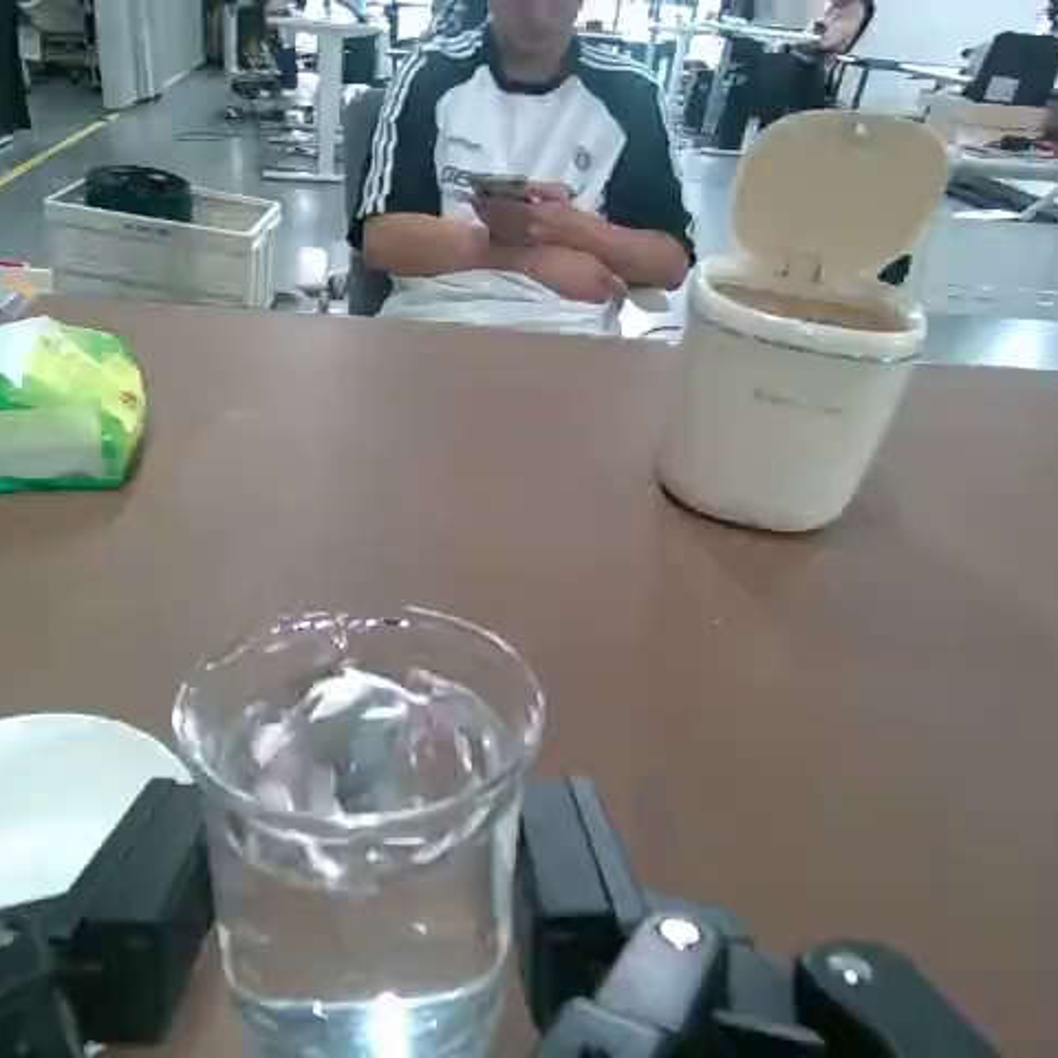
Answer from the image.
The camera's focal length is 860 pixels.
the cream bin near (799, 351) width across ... 12 centimetres
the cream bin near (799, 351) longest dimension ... 23 centimetres
